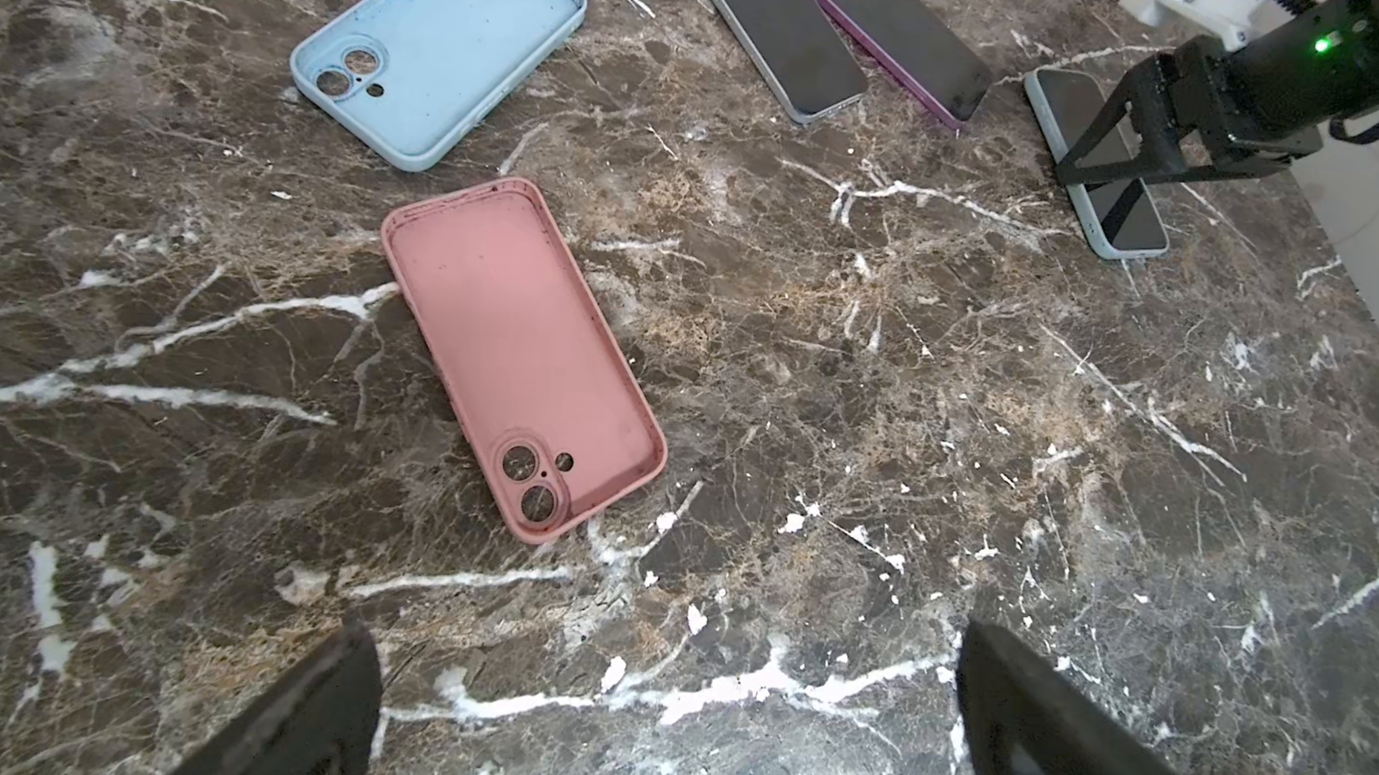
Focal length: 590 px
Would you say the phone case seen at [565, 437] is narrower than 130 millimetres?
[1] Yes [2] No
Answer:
[1]
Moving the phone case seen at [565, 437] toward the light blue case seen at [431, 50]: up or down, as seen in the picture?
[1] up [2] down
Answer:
[1]
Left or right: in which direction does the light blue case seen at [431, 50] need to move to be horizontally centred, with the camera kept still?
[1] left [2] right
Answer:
[2]
